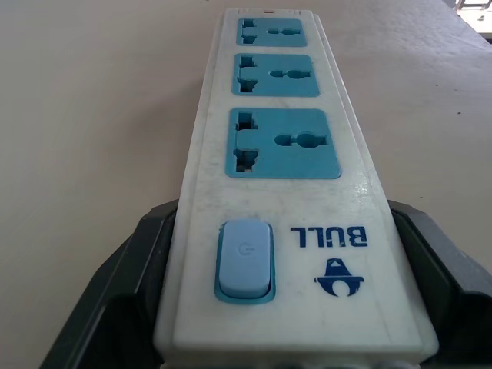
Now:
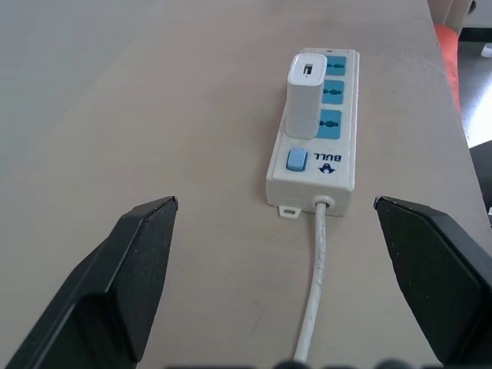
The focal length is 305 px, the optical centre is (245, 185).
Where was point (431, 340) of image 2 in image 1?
on the gripper
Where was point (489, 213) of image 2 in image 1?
out of view
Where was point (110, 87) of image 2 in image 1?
out of view
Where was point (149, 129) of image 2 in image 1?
out of view
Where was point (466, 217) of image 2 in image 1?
out of view
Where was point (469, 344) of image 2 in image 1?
on the gripper
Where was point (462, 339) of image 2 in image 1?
on the gripper
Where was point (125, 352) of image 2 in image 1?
on the gripper
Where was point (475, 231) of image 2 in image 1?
out of view
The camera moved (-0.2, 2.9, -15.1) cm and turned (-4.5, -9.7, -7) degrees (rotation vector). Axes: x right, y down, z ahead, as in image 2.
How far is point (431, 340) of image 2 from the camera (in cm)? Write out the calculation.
In image 1: it moves with the camera, so can't triangulate
Depth ≈ 7.4 cm
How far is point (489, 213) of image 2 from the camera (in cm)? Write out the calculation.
In image 1: out of view, so can't triangulate
Depth ≈ 20.6 cm
